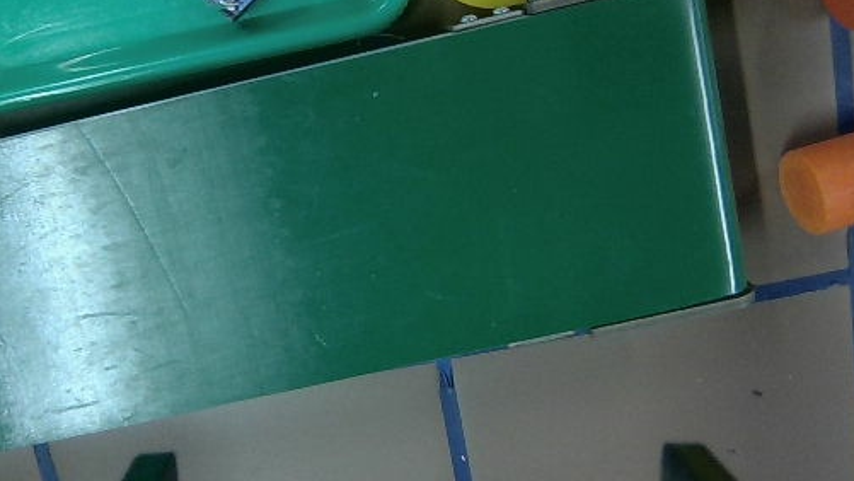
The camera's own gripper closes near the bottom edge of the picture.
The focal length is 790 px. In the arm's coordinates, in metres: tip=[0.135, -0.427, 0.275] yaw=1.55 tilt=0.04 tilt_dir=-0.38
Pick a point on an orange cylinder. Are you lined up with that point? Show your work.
Orange cylinder: at (839, 181)
Where the gripper would land: (389, 239)
Error right in the picture ≈ 0.227 m
Error up in the picture ≈ 0.017 m
Picture right, in the arm's axes = (cos(yaw), sin(yaw)) = (cos(1.55), sin(1.55)) = (0.021, 1.000)
Picture up, in the arm's axes = (-sin(yaw), cos(yaw)) = (-1.000, 0.021)
Move = error right * picture right + error up * picture up = 0.227 * (0.021, 1.000) + 0.017 * (-1.000, 0.021) = (-0.012, 0.227) m
Target = tip + move = (0.135, -0.427) + (-0.012, 0.227) = (0.123, -0.200) m
Distance to move = sqrt((-0.012)^2 + 0.227^2) = 0.227 m
Lined up (within 0.02 m)? 0.227 >= 0.02, so no
